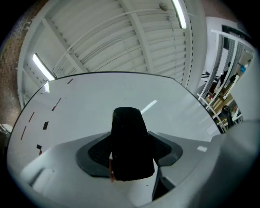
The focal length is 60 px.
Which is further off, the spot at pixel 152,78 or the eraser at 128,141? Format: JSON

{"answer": "spot at pixel 152,78"}

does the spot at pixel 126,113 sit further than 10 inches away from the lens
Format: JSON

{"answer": false}

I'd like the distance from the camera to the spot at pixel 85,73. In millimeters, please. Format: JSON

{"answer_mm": 355}

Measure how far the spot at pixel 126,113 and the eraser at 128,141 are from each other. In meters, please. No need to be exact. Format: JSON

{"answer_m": 0.05}

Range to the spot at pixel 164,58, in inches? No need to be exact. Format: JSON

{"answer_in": 56}

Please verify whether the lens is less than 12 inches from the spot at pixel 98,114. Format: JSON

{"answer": true}

